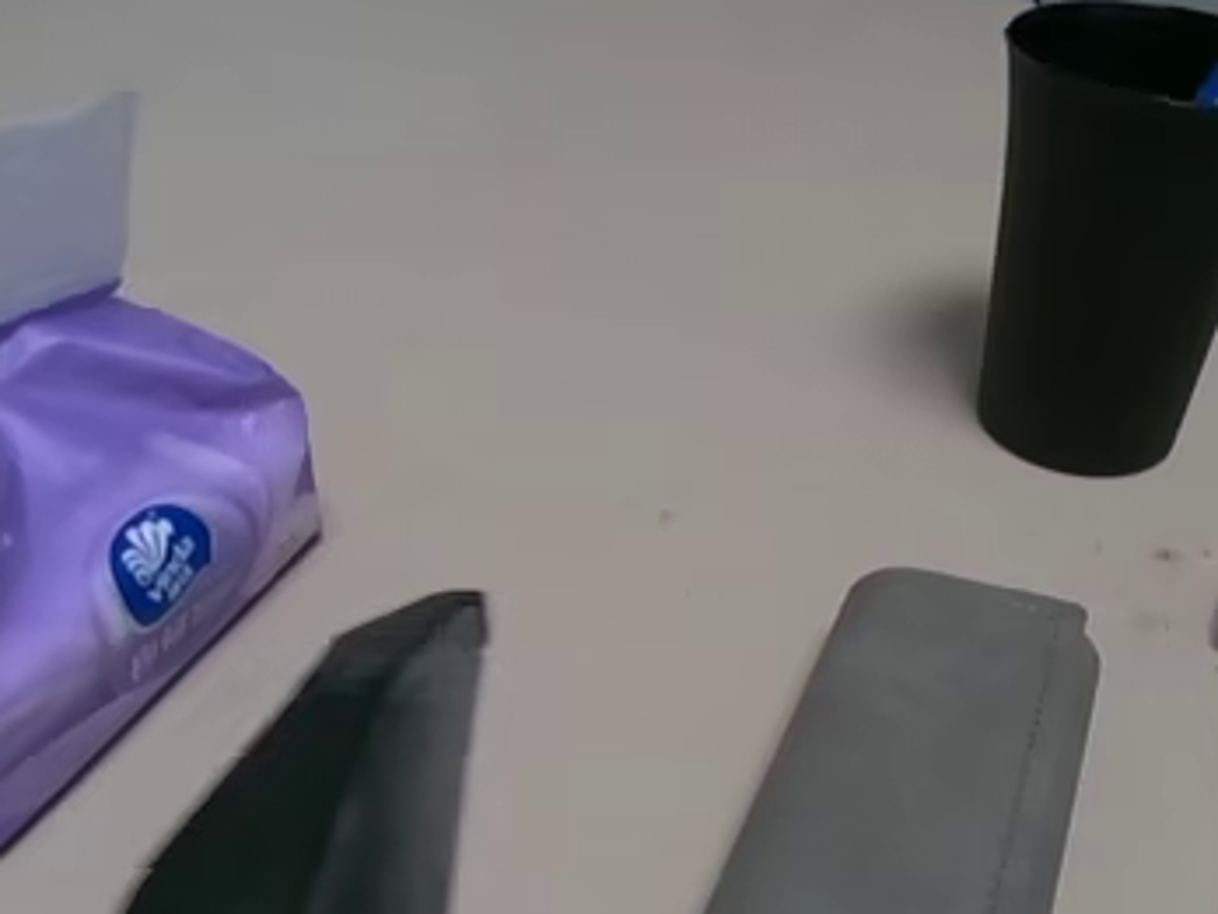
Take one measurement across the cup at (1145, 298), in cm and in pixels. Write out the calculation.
Physical size ≈ 12.9 cm
Opposite edges: (1131, 471), (1171, 7)
Size in pixels = √((1171 - 1131)² + (471 - 7)²) = 466 px
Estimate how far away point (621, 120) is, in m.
0.60
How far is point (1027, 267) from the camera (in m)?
0.37
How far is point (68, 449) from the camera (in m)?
0.28
